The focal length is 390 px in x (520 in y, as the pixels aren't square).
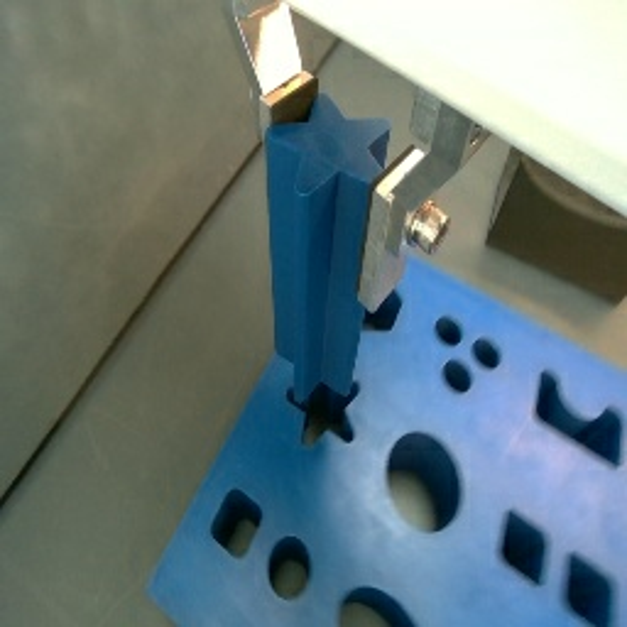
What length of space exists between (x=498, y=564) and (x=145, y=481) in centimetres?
21.7

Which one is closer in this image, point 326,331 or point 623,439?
point 326,331

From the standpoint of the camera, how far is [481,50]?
75mm

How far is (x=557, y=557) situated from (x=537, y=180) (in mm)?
218

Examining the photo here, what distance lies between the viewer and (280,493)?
210 mm

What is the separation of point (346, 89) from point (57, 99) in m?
0.321

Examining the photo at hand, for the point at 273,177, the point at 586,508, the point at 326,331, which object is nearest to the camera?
the point at 273,177

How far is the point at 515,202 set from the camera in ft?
1.073

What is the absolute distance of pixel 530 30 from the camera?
7.3cm

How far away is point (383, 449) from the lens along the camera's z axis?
22.2 cm

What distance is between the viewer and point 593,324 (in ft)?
1.060

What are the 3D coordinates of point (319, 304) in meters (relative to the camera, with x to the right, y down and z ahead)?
(0.005, -0.003, 0.142)

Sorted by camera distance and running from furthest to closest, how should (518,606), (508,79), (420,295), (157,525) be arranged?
(420,295) → (157,525) → (518,606) → (508,79)

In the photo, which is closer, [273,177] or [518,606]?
[273,177]

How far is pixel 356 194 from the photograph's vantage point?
0.378 ft

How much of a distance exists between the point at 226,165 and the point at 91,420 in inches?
8.63

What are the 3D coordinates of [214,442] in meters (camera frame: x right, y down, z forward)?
(-0.065, 0.067, 0.271)

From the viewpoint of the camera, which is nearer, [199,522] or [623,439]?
[199,522]

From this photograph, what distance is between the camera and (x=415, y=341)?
255 millimetres

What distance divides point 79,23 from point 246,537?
1.012 feet

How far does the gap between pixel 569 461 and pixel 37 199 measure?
0.367 meters

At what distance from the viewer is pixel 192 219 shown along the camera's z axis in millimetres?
361

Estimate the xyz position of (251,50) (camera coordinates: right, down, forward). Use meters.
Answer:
(-0.017, -0.063, 0.120)
